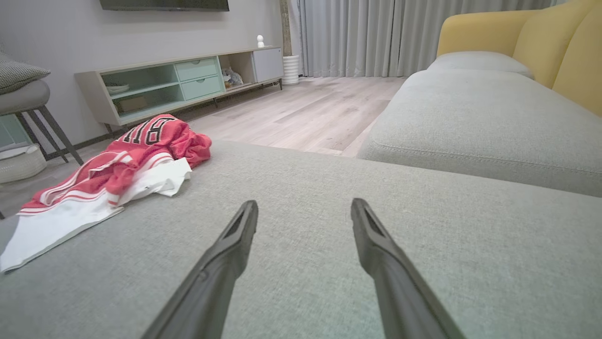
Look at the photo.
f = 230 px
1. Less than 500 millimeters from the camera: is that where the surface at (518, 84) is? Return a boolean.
False
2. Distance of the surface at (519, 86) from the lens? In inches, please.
29.6 inches.
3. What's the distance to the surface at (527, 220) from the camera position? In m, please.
0.215 meters.
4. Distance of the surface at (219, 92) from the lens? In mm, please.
2210 millimeters.
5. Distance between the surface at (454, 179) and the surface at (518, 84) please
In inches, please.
32.0 inches.
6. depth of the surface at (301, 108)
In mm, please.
2155 millimeters.
